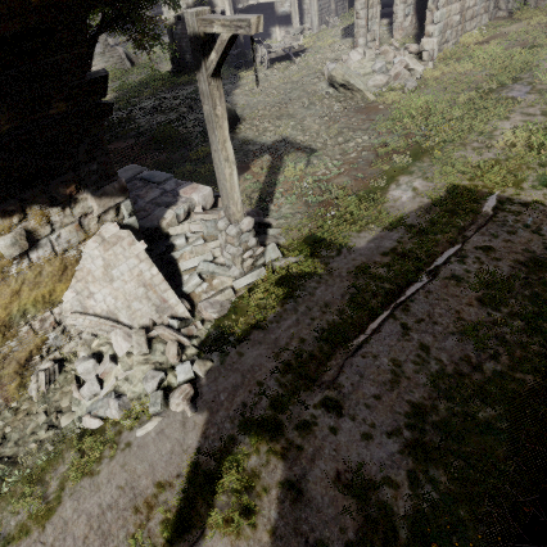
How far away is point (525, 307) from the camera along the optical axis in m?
6.66

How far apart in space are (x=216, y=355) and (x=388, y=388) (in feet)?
8.94

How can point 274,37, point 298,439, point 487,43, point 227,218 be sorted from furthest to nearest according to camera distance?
point 274,37
point 487,43
point 227,218
point 298,439

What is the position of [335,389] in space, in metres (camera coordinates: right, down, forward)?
(0.87, 1.65, 6.17)

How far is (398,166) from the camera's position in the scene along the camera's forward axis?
10427 millimetres

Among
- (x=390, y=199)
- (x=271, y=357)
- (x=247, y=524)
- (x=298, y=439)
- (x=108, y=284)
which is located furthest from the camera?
(x=390, y=199)

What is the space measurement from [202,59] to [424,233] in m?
5.28

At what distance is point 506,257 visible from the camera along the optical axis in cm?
748

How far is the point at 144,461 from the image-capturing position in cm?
573

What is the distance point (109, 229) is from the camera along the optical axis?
7.12 m

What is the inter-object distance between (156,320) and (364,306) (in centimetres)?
372

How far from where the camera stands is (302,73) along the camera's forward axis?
57.6ft

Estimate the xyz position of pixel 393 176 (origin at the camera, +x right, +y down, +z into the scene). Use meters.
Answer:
(2.87, -2.39, 10.09)

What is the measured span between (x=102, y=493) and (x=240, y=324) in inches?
126

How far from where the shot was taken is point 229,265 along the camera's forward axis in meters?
8.28

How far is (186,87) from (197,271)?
55.3 ft

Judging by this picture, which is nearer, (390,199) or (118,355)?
(118,355)

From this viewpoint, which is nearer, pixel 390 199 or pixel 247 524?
pixel 247 524

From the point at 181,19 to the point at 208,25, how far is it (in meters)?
22.5

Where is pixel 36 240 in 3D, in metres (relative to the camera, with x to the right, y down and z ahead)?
(-3.86, -0.55, 6.36)

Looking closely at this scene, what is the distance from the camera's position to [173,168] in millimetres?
13035

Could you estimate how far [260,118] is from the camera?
580 inches

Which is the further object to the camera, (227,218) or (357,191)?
(357,191)
